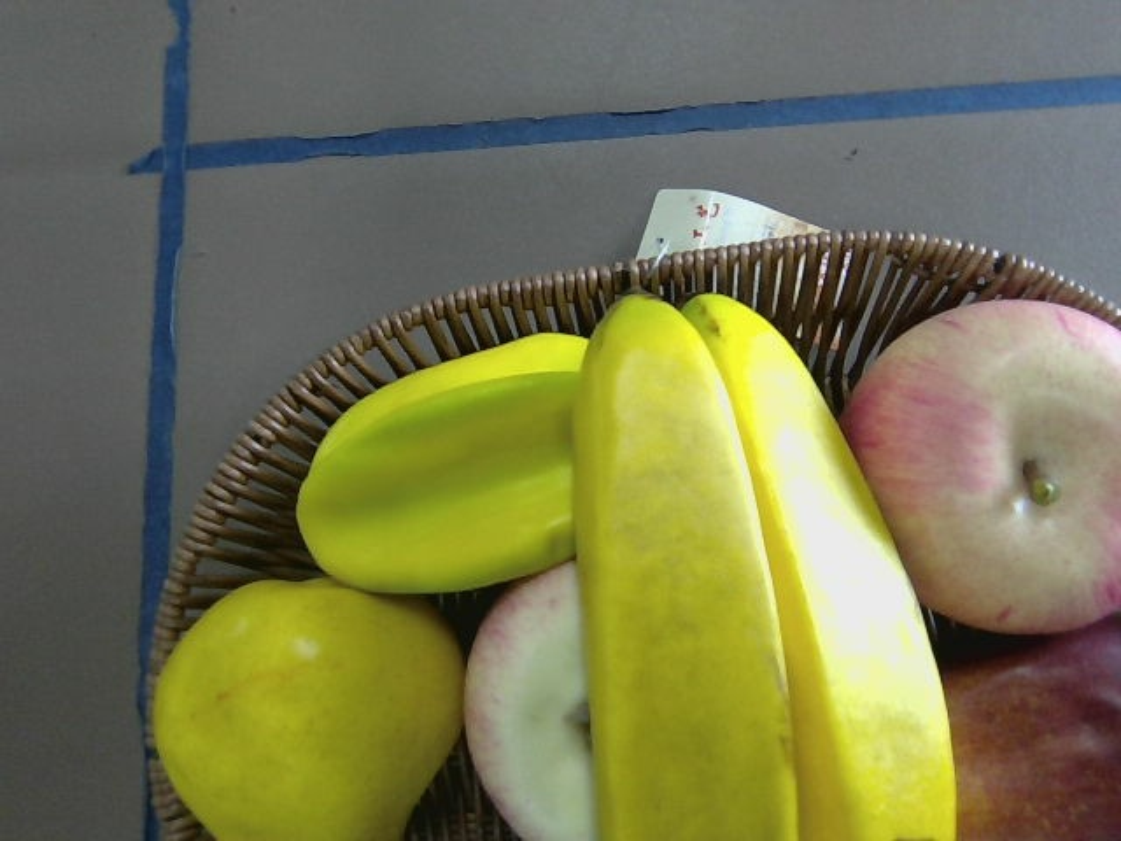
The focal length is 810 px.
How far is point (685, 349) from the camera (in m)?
0.177
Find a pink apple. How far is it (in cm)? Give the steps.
Pixel: (983, 424)
Edge pixels: (980, 303), (980, 628)
Apparent size = 628 - 303 = 325 px
True size ≈ 7.8 cm
Distance = focal length × true size / apparent size = 810 × 7.8 / 325 = 19.4 cm
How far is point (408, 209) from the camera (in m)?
0.288
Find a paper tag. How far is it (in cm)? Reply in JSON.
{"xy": [690, 219], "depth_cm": 27.5}
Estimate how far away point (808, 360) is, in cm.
25.6
